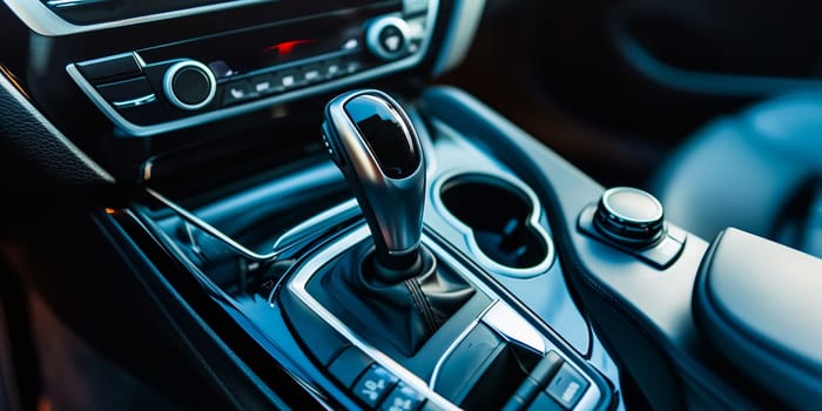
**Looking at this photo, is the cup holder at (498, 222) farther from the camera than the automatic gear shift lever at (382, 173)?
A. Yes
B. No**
A. Yes

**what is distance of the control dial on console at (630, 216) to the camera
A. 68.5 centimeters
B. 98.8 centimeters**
A. 68.5 centimeters

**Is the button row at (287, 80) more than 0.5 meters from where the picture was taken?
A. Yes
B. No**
A. Yes

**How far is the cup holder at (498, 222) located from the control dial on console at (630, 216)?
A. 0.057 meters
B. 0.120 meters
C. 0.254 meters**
B. 0.120 meters

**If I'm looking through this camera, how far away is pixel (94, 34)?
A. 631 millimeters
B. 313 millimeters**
A. 631 millimeters

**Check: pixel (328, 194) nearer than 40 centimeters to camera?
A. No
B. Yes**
A. No

